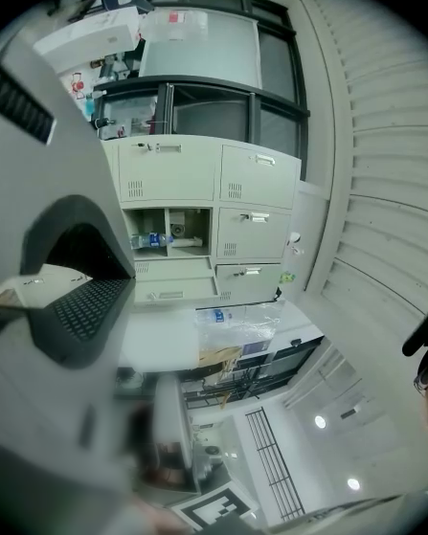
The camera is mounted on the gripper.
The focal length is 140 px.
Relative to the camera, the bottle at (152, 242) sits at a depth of 653 millimeters.
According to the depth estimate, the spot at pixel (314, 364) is 3236 millimeters from the camera.
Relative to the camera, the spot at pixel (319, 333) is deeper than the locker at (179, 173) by 1807 millimeters.
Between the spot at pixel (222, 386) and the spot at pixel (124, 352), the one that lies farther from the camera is the spot at pixel (222, 386).
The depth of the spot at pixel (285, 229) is 776 millimeters.
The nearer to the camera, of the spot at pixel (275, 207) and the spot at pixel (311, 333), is the spot at pixel (275, 207).
